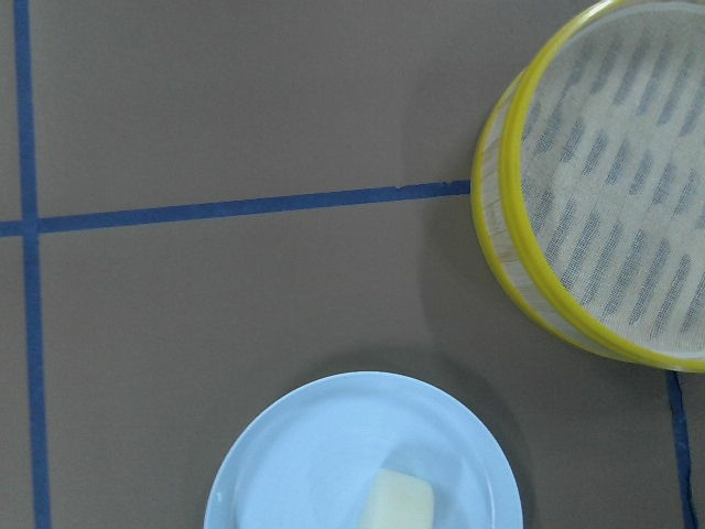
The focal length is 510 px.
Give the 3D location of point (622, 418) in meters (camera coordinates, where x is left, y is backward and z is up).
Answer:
(-0.175, -0.330, -0.098)

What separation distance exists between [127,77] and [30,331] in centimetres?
17.3

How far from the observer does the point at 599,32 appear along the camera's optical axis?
0.31 metres

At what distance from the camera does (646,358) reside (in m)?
0.27

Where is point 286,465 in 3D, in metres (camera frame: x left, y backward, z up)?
(0.040, -0.316, -0.123)

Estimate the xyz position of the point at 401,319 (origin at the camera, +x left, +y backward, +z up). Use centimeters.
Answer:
(-3.2, -32.9, -3.4)

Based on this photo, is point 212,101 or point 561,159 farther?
point 212,101

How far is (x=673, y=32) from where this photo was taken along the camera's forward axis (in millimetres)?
319

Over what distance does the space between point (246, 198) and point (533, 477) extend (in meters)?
0.26

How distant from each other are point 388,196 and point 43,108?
230mm

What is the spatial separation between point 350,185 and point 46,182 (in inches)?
7.66

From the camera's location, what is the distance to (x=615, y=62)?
31.9 cm

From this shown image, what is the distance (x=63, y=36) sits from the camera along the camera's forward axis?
1.092 ft

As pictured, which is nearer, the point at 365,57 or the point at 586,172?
the point at 586,172

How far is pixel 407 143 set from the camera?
0.34 metres

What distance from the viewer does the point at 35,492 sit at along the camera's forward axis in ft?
1.03

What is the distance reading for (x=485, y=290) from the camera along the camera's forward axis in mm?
332

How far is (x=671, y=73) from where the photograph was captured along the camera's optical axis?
321mm

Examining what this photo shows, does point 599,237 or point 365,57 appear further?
point 365,57

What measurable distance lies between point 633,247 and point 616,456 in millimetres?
135

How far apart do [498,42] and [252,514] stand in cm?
34.3
